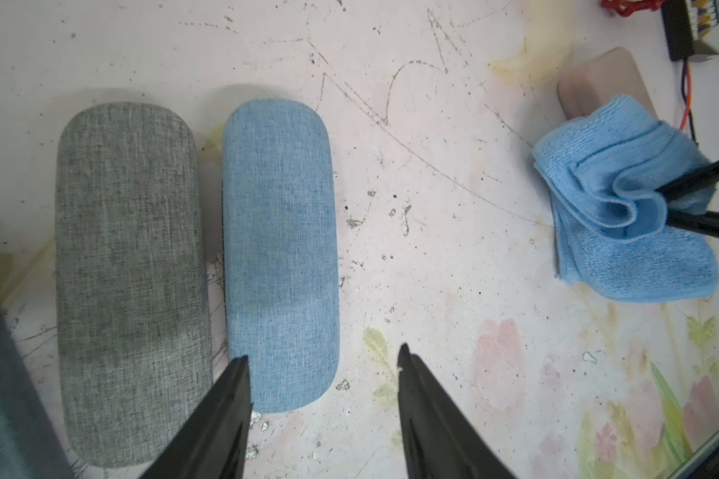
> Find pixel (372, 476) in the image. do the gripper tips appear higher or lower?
higher
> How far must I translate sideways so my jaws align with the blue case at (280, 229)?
0.024 m left
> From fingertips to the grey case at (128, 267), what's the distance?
0.101 m
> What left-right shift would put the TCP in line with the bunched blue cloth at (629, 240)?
0.228 m right
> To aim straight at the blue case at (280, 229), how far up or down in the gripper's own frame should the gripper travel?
0.006 m up
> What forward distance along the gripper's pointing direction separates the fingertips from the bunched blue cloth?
0.128 m
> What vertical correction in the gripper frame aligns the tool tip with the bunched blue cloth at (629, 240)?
0.037 m down
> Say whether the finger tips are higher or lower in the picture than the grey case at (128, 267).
lower
